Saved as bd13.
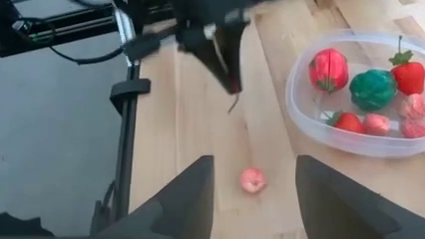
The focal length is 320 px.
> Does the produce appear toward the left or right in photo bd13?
right
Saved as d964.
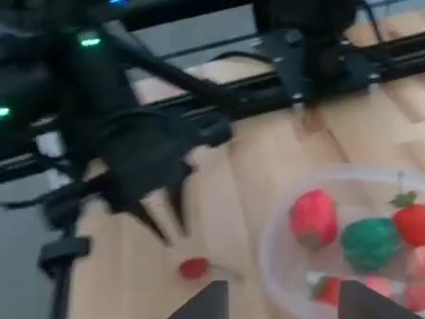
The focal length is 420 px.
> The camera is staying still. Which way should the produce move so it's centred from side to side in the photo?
left
